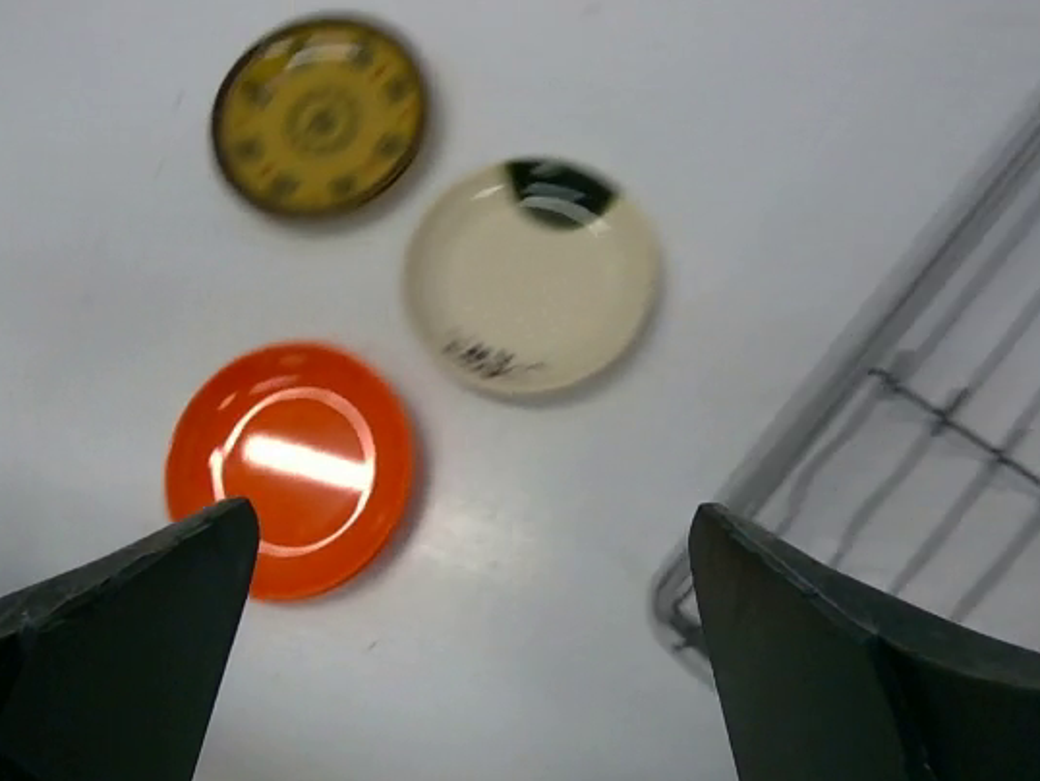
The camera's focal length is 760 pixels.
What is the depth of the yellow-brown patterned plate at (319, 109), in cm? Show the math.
Actual span: about 15.3 cm
Opposite edges: (213, 116), (426, 116)
Span in pixels = 426 - 213 = 213 px
Depth = focal length * actual span / span in pixels = 760 * 15.3 / 213 = 54.6 cm
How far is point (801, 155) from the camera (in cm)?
47.6
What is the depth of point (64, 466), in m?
0.49
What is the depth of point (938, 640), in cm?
8.1
